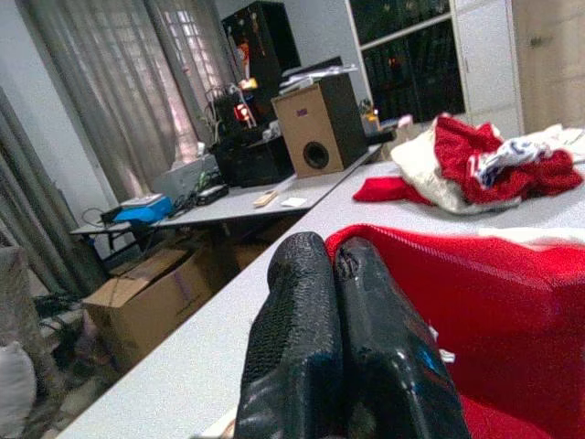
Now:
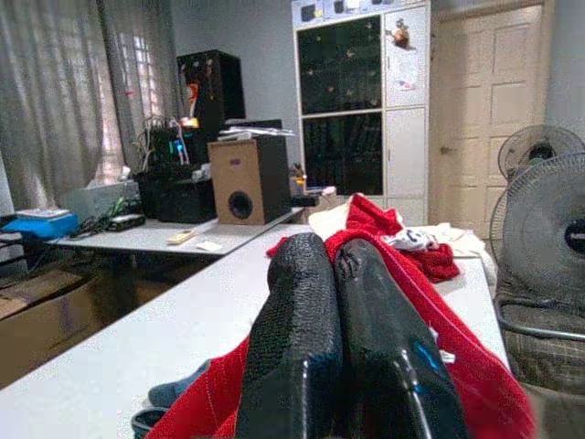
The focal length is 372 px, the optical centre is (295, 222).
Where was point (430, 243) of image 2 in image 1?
[542, 152]
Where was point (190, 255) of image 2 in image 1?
[277, 214]
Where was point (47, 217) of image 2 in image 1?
[145, 203]
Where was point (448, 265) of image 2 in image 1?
[568, 173]
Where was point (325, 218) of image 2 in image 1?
[408, 149]
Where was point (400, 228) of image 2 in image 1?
[500, 142]
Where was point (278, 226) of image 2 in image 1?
[358, 169]
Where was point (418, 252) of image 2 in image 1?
[527, 165]
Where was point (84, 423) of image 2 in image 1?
[219, 380]
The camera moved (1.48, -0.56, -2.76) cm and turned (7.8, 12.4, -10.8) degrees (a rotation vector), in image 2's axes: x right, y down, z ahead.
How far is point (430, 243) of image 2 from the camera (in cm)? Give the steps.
Match in image 1: (542, 152)
Lens distortion: small
Corrected for the turn = (542, 152) rotated by (-7.8, -12.4, 10.8) degrees = (441, 243)
Shift in x = 441 - 430 = 11 px
Pixels from centre = 441 - 295 = 146 px
Depth = (focal length · move right - pixels from centre · move ahead) / shift = (372 · 1.48 - 146 · (-2.76)) / 11 = (550.56 - (-402.96)) / 11 = 953.52 / 11 = 86.7 cm
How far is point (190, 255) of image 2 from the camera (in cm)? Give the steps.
Match in image 1: (277, 214)
Lens distortion: small
Corrected for the turn = (277, 214) rotated by (-7.8, -12.4, 10.8) degrees = (191, 254)
Shift in x = 191 - 190 = 1 px, too small to triangulate
Depth by eye ≈ 114.3 cm
